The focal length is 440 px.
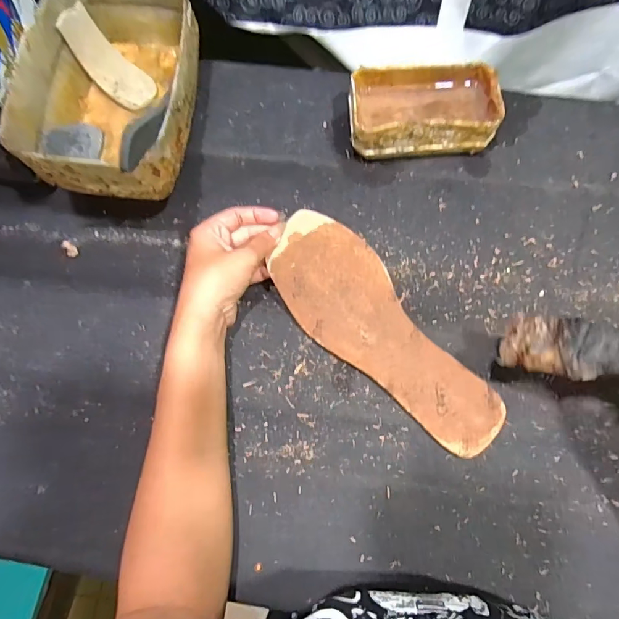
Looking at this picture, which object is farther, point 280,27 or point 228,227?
point 280,27

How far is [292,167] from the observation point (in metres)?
0.41

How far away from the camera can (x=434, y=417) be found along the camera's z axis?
0.34 metres

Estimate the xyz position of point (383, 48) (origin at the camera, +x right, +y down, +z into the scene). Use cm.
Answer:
(8.4, -28.9, 49.6)

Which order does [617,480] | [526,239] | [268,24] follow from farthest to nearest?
[268,24] > [526,239] > [617,480]

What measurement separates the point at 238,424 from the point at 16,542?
0.18m

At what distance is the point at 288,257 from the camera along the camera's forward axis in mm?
380

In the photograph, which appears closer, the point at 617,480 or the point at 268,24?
the point at 617,480

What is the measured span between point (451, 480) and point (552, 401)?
0.342ft

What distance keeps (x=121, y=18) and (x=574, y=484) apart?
555 millimetres

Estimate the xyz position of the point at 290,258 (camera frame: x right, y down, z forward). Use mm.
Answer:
(-15, -43, 380)

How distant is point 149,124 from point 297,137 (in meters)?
0.14

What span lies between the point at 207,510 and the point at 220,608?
62 millimetres

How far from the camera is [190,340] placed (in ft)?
1.05

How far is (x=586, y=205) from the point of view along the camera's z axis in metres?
0.39

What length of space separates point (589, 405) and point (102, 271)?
0.43m

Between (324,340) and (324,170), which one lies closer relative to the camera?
(324,340)

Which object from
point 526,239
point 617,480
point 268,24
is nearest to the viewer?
point 617,480

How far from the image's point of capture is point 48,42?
1.264 ft

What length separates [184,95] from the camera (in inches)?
14.63

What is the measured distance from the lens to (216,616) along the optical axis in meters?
0.28

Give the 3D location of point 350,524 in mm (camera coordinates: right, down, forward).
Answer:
(32, 165, 329)

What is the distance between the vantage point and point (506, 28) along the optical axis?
469 mm
